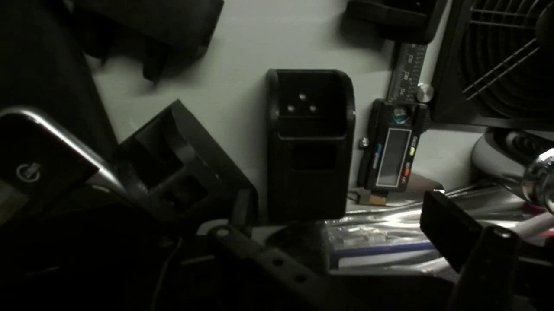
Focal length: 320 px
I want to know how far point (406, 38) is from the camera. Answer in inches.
7 inches
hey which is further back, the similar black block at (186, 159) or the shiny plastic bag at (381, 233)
the shiny plastic bag
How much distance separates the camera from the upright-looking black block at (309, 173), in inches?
7 inches
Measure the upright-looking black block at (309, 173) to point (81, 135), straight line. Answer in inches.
5 inches
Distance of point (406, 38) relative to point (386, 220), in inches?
5 inches
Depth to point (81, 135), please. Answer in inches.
7 inches
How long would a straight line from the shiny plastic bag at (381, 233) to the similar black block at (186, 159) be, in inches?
5 inches
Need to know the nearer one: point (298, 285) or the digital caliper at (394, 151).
point (298, 285)
